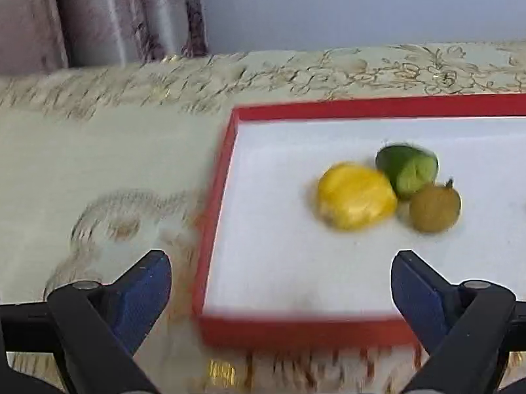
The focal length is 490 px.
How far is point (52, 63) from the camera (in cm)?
76.2
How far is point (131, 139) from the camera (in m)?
0.387
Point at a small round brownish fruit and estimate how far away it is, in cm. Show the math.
Location: (437, 204)
Edge pixels: (430, 184), (440, 232)
Size in the image = √((440 - 430)² + (232 - 184)²) = 49 px
True size ≈ 2.8 cm
Distance from the camera = focal length × true size / size in the image = 490 × 2.8 / 49 = 28.0 cm
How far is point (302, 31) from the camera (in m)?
1.173
